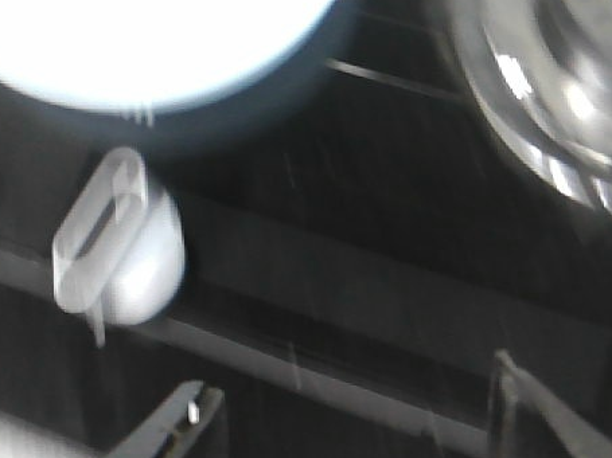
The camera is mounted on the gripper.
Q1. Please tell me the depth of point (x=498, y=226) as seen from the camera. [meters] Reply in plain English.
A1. In camera coordinates, point (x=498, y=226) has a depth of 0.247 meters.

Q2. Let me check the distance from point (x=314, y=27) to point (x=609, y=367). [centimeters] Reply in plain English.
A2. The vector from point (x=314, y=27) to point (x=609, y=367) has a length of 17.8 centimeters.

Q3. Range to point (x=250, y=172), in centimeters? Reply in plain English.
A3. Seen from the camera, point (x=250, y=172) lies at a depth of 26.6 centimeters.

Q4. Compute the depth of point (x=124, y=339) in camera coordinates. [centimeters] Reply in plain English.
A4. The distance from the camera to point (x=124, y=339) is 24.8 centimeters.

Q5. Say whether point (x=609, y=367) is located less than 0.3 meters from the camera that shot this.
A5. yes

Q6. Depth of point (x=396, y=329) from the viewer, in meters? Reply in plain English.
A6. From the lens, point (x=396, y=329) is about 0.239 meters away.

